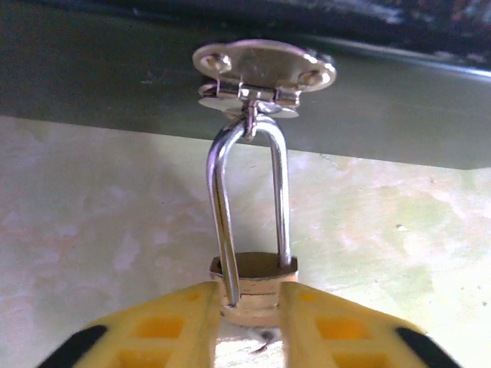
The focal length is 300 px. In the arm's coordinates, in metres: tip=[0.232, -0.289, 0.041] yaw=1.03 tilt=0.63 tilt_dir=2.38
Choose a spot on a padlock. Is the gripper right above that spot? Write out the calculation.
Padlock: pixel (253, 270)
Spot straight below the gripper: (248, 277)
Error right in the image ~ 0.002 m
Error up in the image ~ 0.002 m
Image right, in the arm's axes = (cos(yaw), sin(yaw)) = (cos(1.03), sin(1.03)) = (0.515, 0.857)
Image up, in the arm's axes = (-sin(yaw), cos(yaw)) = (-0.857, 0.515)
Move = error right * image right + error up * image up = 0.002 * (0.515, 0.857) + 0.002 * (-0.857, 0.515) = (-0.001, 0.003) m
New position = tip + move = (0.232, -0.289) + (-0.001, 0.003) = (0.231, -0.286) m
Length of the move = sqrt((-0.001)**2 + 0.003**2) = 0.003 m
Lined up (within 0.02 m)? 0.003 < 0.02, so yes
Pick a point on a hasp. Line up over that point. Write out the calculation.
Hasp: pixel (265, 68)
Spot straight below the gripper: (248, 277)
Error right in the image ~ -0.004 m
Error up in the image ~ 0.049 m
Image right, in the arm's axes = (cos(yaw), sin(yaw)) = (cos(1.03), sin(1.03)) = (0.515, 0.857)
Image up, in the arm's axes = (-sin(yaw), cos(yaw)) = (-0.857, 0.515)
Move = error right * image right + error up * image up = -0.004 * (0.515, 0.857) + 0.049 * (-0.857, 0.515) = (-0.044, 0.022) m
New position = tip + move = (0.232, -0.289) + (-0.044, 0.022) = (0.188, -0.267) m
Length of the move = sqrt((-0.044)**2 + 0.022**2) = 0.049 m
Lined up before the move (within 0.02 m)? 0.049 >= 0.02, so no
